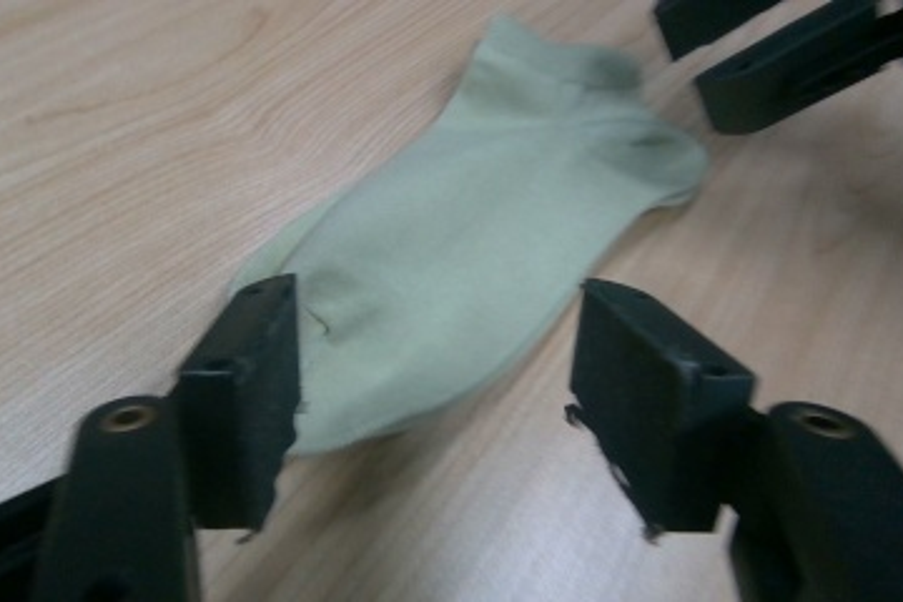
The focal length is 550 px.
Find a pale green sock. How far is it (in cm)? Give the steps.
Pixel: (442, 259)
Opposite edges: (379, 170), (539, 336)
Span in pixels = sqrt((539 - 379)^2 + (336 - 170)^2) = 231 px
Actual span ≈ 7.3 cm
Depth = focal length * actual span / span in pixels = 550 * 7.3 / 231 = 17.4 cm
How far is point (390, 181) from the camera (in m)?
0.170
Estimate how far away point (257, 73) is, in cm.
20.1
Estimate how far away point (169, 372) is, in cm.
14.2
